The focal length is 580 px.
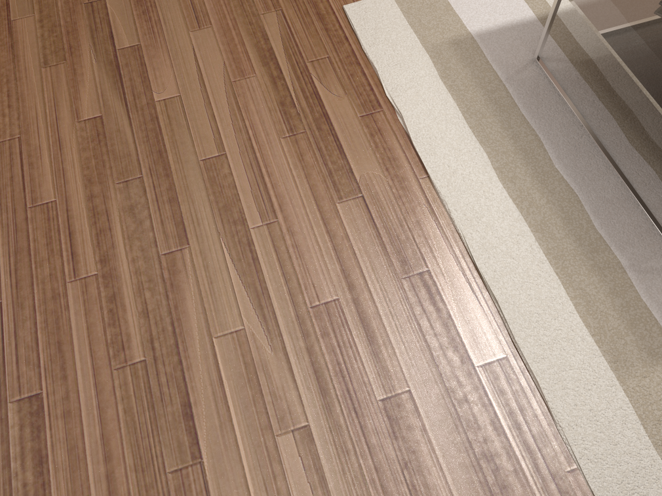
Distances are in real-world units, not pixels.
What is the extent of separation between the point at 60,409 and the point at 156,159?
2.52 ft

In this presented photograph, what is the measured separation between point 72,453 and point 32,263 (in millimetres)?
550

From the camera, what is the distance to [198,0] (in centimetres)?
213

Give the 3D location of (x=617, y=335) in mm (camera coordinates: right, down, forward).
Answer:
(715, 218, 1454)

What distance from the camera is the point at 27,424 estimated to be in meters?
1.40

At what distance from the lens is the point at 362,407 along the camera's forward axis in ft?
4.57

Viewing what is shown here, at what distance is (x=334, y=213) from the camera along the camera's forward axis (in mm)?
1663

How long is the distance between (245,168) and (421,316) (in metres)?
0.69

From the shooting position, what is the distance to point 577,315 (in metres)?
1.48

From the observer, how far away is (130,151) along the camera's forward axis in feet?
5.89

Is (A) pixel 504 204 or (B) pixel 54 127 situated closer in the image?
(A) pixel 504 204

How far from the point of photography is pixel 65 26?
2.08 meters

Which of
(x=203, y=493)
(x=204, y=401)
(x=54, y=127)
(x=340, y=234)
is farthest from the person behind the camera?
(x=54, y=127)

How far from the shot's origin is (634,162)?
1.71 m

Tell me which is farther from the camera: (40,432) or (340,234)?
(340,234)

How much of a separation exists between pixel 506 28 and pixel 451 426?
1.37m

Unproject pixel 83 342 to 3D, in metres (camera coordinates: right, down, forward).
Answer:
(-0.64, 0.24, 1.50)

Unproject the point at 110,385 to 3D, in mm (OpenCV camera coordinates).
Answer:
(-545, 340, 1438)

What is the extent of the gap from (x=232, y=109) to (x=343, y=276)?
2.30 ft

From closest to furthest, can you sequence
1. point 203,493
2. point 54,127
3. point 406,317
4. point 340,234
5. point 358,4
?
1. point 203,493
2. point 406,317
3. point 340,234
4. point 54,127
5. point 358,4

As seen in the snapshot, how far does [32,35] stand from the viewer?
6.78 feet

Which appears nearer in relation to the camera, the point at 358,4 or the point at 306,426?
the point at 306,426

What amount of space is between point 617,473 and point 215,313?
1022 millimetres
